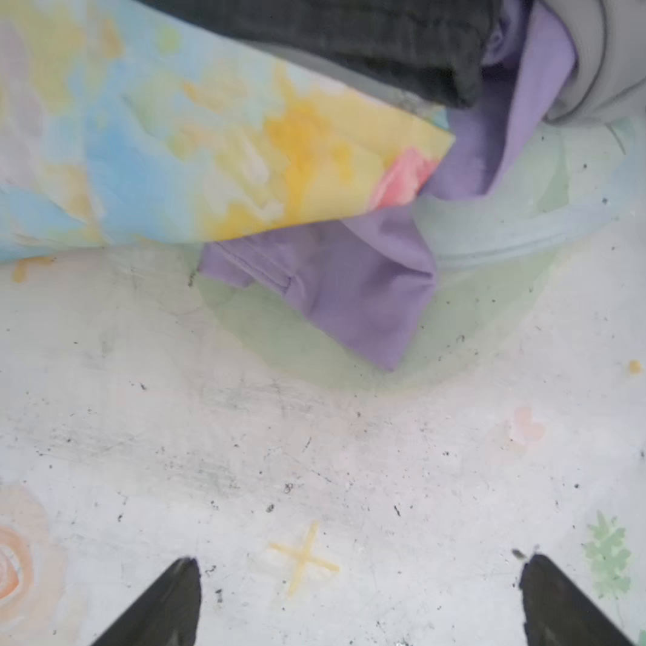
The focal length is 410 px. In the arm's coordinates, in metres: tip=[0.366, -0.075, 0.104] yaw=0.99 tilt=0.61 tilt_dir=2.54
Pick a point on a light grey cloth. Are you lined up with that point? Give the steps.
Light grey cloth: at (630, 36)
Going straight down, the gripper lands at: (358, 501)
Error right in the image ≈ 0.100 m
Error up in the image ≈ 0.163 m
Image right, in the arm's axes = (cos(yaw), sin(yaw)) = (cos(0.99), sin(0.99)) = (0.549, 0.836)
Image up, in the arm's axes = (-sin(yaw), cos(yaw)) = (-0.836, 0.549)
Move = error right * image right + error up * image up = 0.100 * (0.549, 0.836) + 0.163 * (-0.836, 0.549) = (-0.081, 0.173) m
New position = tip + move = (0.366, -0.075) + (-0.081, 0.173) = (0.285, 0.098) m
Length of the move = sqrt((-0.081)^2 + 0.173^2) = 0.191 m
Lined up (within 0.02 m)? 0.191 >= 0.02, so no
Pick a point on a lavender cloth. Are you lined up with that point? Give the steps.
Lavender cloth: at (351, 271)
Going straight down, the gripper lands at: (358, 501)
Error right in the image ≈ -0.002 m
Error up in the image ≈ 0.098 m
Image right, in the arm's axes = (cos(yaw), sin(yaw)) = (cos(0.99), sin(0.99)) = (0.549, 0.836)
Image up, in the arm's axes = (-sin(yaw), cos(yaw)) = (-0.836, 0.549)
Move = error right * image right + error up * image up = -0.002 * (0.549, 0.836) + 0.098 * (-0.836, 0.549) = (-0.083, 0.052) m
New position = tip + move = (0.366, -0.075) + (-0.083, 0.052) = (0.283, -0.023) m
Length of the move = sqrt((-0.083)^2 + 0.052^2) = 0.098 m
Lined up (within 0.02 m)? 0.098 >= 0.02, so no
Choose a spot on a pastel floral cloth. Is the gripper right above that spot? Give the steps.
Pastel floral cloth: at (8, 129)
Going straight down, the gripper lands at: (358, 501)
Error right in the image ≈ -0.106 m
Error up in the image ≈ 0.118 m
Image right, in the arm's axes = (cos(yaw), sin(yaw)) = (cos(0.99), sin(0.99)) = (0.549, 0.836)
Image up, in the arm's axes = (-sin(yaw), cos(yaw)) = (-0.836, 0.549)
Move = error right * image right + error up * image up = -0.106 * (0.549, 0.836) + 0.118 * (-0.836, 0.549) = (-0.157, -0.024) m
New position = tip + move = (0.366, -0.075) + (-0.157, -0.024) = (0.209, -0.099) m
Length of the move = sqrt((-0.157)^2 + (-0.024)^2) = 0.159 m
Lined up (within 0.02 m)? 0.159 >= 0.02, so no
